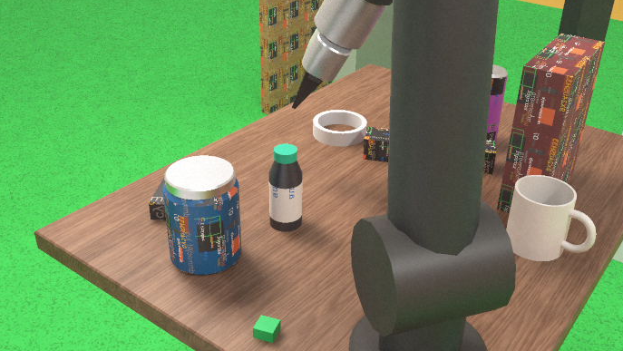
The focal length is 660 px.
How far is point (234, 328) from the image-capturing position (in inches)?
28.32

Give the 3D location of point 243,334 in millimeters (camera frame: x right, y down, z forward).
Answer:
(-73, 171, 712)

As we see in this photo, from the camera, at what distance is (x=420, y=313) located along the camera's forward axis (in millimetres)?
551

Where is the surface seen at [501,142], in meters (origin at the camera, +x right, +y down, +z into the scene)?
(0.323, -0.056, 1.106)

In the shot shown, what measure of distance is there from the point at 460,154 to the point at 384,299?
14.4 cm

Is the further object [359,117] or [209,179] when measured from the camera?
[359,117]

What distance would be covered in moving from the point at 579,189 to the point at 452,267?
519 mm

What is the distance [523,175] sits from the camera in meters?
0.882

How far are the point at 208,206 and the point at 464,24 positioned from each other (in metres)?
0.381

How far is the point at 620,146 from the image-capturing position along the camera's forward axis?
110.3cm

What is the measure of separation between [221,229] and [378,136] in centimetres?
36.4

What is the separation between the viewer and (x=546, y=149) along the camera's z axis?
2.779 feet

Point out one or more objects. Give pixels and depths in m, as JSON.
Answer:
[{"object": "jar", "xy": [202, 214], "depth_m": 0.745}, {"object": "box", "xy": [550, 112], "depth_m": 0.822}, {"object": "block", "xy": [267, 328], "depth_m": 0.700}]

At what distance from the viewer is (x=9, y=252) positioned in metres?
2.267

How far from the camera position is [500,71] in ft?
3.373

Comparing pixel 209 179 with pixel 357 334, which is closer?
pixel 357 334

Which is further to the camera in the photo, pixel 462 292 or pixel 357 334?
pixel 357 334

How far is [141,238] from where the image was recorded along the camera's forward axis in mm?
859
